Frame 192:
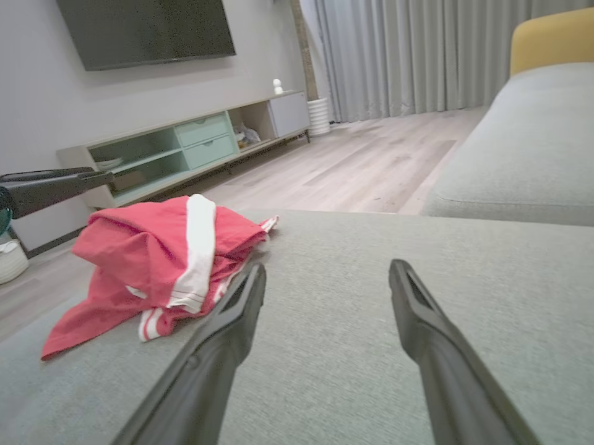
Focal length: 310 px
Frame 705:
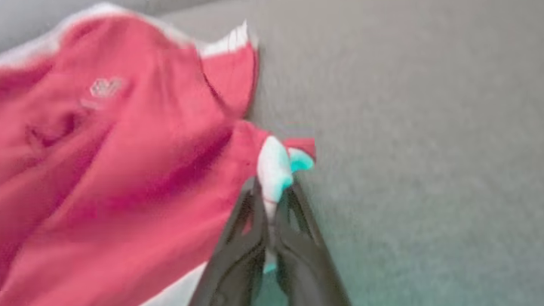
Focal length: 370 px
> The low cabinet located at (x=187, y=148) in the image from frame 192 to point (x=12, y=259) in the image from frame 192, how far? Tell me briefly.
About 4 ft.
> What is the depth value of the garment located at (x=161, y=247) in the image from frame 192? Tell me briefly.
The depth is 1 ft.
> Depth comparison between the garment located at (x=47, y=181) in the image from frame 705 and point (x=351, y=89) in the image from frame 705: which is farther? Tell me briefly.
Point (x=351, y=89) in the image from frame 705.
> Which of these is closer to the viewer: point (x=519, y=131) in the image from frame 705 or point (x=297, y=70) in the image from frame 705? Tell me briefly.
Point (x=519, y=131) in the image from frame 705 is closer.
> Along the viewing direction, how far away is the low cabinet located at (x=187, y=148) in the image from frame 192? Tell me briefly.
Depth: 7 ft.
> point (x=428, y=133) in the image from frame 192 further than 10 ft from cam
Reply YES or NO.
NO
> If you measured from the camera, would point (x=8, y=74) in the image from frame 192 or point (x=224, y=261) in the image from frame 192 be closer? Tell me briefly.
Closer: point (x=224, y=261) in the image from frame 192
